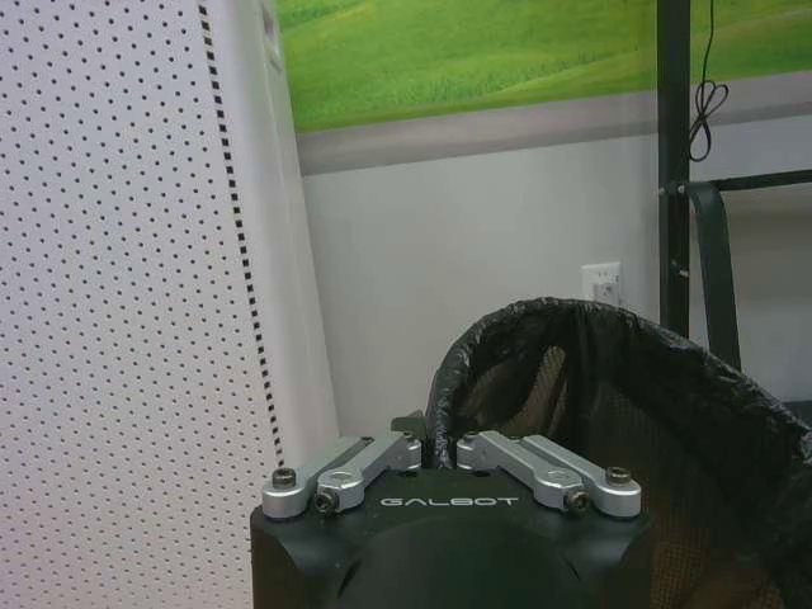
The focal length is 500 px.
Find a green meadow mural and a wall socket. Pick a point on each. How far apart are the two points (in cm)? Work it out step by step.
Green meadow mural: at (368, 60), depth ≈ 99.1 cm
Wall socket: at (599, 278), depth ≈ 107.5 cm
Difference across the image ≈ 65.4 cm
Depth difference = 107.5 - 99.1 = 8.4 cm
Total distance = √(difference across the image² + depth difference²) = √(65.4² + 8.4²) = 65.9 cm
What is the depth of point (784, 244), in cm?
107.3
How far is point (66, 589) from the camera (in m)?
0.609
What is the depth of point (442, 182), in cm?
104.3
